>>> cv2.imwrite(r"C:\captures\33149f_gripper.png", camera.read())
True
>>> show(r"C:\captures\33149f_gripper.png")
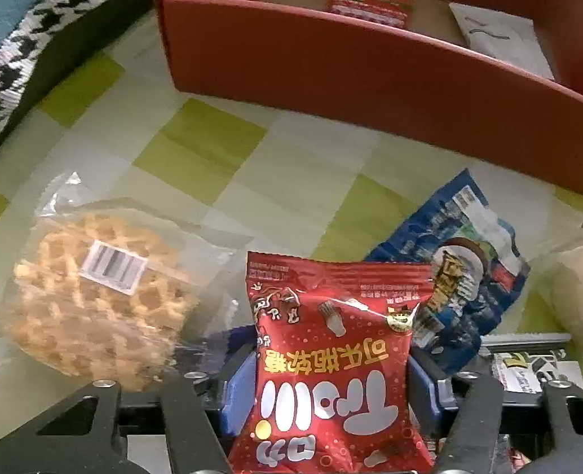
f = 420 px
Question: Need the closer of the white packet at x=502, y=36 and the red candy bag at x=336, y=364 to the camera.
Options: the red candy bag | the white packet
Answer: the red candy bag

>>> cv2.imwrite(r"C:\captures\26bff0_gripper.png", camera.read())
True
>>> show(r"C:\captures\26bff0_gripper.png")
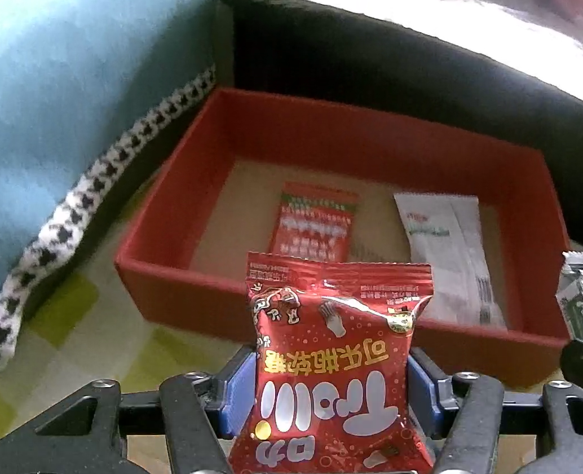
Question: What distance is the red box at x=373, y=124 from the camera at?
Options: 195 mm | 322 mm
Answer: 322 mm

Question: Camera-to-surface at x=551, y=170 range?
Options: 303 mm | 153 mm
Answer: 303 mm

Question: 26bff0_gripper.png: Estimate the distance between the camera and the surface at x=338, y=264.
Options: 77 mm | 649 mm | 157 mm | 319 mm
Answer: 157 mm

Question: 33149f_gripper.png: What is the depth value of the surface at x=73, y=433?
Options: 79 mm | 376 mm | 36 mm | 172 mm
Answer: 79 mm

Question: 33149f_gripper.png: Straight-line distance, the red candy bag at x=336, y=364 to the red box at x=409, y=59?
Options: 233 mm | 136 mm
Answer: 136 mm

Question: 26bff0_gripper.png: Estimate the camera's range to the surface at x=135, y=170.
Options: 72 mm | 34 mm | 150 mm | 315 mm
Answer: 315 mm

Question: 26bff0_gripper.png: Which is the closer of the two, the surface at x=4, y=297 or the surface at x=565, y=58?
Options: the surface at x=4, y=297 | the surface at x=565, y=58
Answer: the surface at x=4, y=297

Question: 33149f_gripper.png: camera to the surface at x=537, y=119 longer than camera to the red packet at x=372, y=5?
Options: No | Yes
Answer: No

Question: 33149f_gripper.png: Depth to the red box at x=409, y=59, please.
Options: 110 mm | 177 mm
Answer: 177 mm

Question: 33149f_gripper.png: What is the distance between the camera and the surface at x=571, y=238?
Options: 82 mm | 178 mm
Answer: 178 mm

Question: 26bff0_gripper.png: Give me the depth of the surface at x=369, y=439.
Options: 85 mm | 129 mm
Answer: 129 mm

